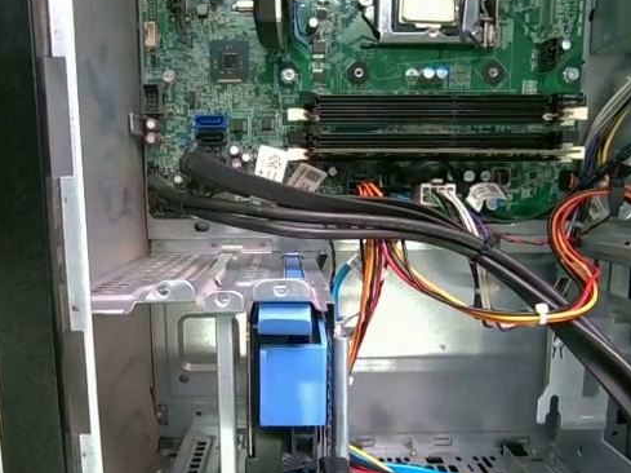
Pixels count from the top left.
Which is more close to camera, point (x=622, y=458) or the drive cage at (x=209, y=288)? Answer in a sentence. Of the drive cage at (x=209, y=288) and point (x=622, y=458), the one nearer the lens is the drive cage at (x=209, y=288).
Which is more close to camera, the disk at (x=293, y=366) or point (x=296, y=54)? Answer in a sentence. Of point (x=296, y=54) and the disk at (x=293, y=366), the one nearer the lens is the disk at (x=293, y=366).
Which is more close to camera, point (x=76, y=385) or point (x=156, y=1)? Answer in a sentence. Of point (x=156, y=1) and point (x=76, y=385), the one nearer the lens is point (x=76, y=385).
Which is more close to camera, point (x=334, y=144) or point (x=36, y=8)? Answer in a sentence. Of point (x=36, y=8) and point (x=334, y=144), the one nearer the lens is point (x=36, y=8).
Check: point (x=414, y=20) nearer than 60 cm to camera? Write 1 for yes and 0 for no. 1
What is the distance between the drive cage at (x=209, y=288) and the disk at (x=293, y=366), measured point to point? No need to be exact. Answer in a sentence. The disk at (x=293, y=366) lies at a distance from the drive cage at (x=209, y=288) of about 4 cm.
